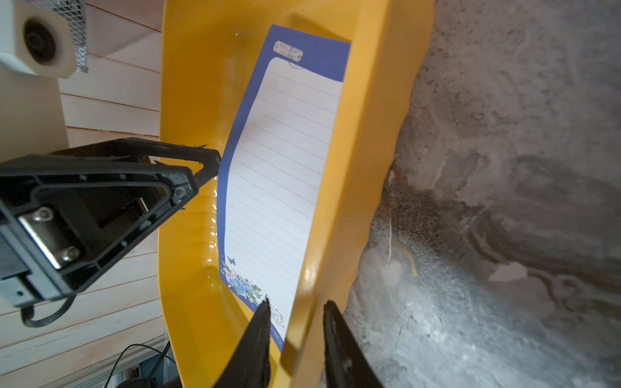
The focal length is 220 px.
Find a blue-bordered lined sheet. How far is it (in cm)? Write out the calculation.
Location: (272, 166)
Edges: (241, 299), (303, 33)
Span in pixels = √((303 - 241)² + (299 - 33)²) = 273 px
Real span ≈ 21.5 cm
Depth = focal length × real span / span in pixels = 220 × 21.5 / 273 = 17.3 cm
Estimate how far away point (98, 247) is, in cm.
11.2
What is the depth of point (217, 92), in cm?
24.0
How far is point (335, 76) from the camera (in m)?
0.14
